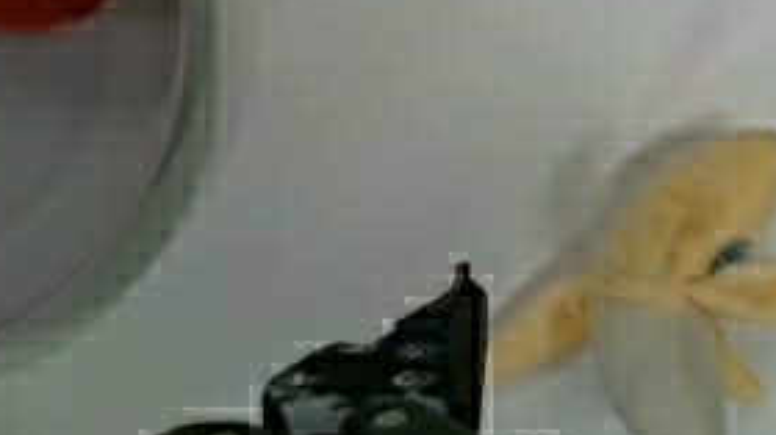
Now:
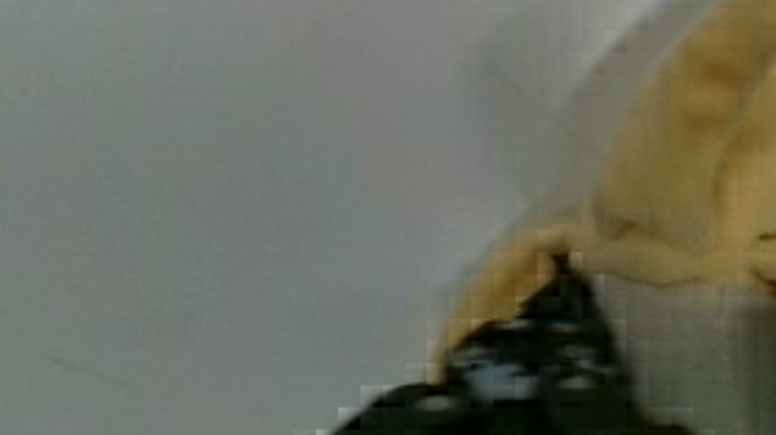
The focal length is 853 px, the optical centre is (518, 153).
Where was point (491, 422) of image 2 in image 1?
on the gripper
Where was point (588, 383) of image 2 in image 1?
on the gripper
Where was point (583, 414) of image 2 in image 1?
on the gripper
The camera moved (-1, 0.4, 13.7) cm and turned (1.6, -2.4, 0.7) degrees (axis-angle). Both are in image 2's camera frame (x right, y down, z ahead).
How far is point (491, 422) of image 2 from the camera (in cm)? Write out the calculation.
Match in image 1: it moves with the camera, so can't triangulate
Estimated depth ≈ 11.1 cm
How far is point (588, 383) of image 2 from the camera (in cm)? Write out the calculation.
Match in image 1: it moves with the camera, so can't triangulate
Estimated depth ≈ 11.3 cm
